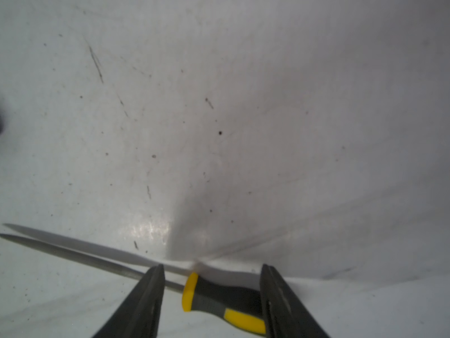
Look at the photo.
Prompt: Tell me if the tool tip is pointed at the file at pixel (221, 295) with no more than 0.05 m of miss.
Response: Yes

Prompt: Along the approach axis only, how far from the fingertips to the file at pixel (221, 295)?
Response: 0.8 cm

